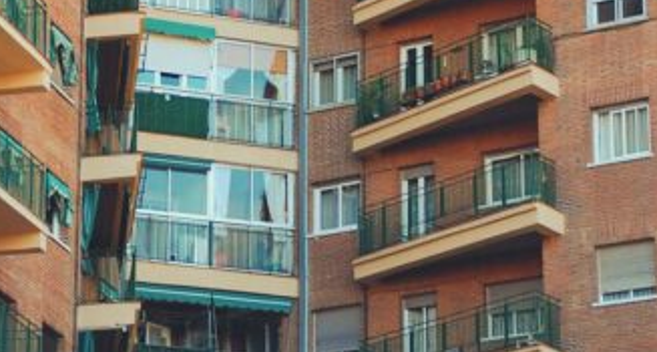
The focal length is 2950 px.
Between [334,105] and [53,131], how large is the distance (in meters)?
11.7

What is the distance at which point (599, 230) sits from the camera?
5960cm

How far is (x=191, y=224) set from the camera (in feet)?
211

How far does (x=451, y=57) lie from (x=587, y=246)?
20.3 feet

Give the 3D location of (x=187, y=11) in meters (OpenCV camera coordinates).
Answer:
(-3.15, -3.69, 66.09)

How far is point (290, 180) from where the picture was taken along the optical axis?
65.8 metres

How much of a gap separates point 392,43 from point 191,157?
5.13m

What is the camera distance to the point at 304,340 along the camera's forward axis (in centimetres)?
6444

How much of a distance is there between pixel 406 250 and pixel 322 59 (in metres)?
6.18

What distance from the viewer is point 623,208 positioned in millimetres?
59425

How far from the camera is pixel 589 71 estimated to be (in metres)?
60.9

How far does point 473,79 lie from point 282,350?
7.41 metres

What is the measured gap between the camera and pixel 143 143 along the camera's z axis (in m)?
64.2

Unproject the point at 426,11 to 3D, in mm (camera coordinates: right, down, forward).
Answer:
(2154, -3608, 64805)

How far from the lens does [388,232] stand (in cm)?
6359

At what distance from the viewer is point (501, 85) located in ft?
201

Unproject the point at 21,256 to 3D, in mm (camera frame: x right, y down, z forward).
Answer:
(-5550, 1453, 53205)

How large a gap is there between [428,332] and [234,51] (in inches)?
334
